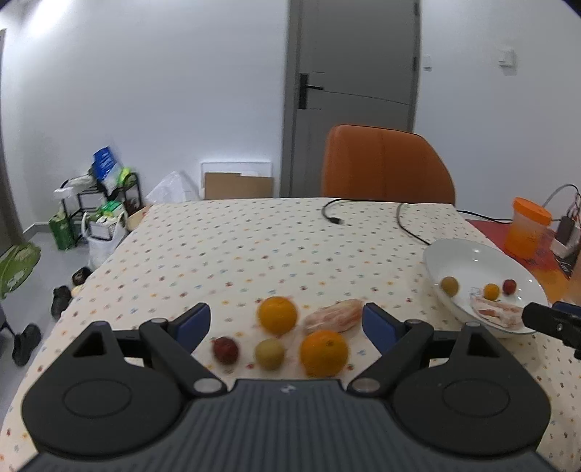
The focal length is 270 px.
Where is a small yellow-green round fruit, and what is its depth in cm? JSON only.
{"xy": [269, 353], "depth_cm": 21.4}
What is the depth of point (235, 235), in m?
0.427
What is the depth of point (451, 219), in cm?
53.5
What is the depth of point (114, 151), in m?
1.541
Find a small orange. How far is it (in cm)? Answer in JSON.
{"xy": [323, 349], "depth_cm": 20.3}
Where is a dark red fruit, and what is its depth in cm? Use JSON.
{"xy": [224, 348], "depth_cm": 21.6}
